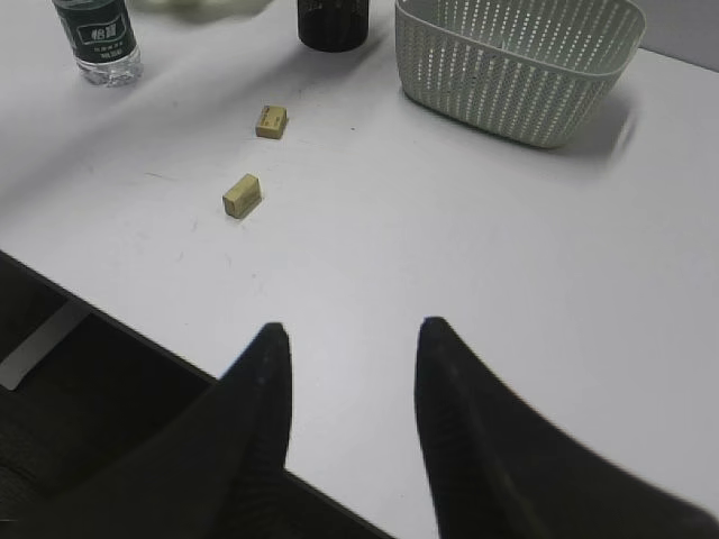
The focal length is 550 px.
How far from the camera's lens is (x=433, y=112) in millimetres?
538

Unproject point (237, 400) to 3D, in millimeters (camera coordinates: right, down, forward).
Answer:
(-19, 23, 86)

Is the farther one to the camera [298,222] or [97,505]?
[298,222]

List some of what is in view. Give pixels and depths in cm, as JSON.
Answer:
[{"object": "erasers", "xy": [242, 194], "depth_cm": 43.3}]

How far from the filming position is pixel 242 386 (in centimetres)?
9.0

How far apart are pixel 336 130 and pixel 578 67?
0.26 meters

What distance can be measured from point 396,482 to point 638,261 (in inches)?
10.05

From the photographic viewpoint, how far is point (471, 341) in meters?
0.38

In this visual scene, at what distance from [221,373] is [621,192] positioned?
1.179 ft

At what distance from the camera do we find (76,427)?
1039 mm

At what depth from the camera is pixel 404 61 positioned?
51.3cm

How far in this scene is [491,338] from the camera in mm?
383

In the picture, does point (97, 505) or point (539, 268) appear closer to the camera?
point (97, 505)

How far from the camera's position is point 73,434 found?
103.2cm

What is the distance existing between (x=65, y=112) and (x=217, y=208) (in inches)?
7.68

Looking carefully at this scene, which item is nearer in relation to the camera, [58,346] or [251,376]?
[251,376]

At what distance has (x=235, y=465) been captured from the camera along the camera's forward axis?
0.07 metres

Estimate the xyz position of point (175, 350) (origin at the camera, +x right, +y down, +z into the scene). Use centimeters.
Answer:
(-12.5, 6.9, 37.1)
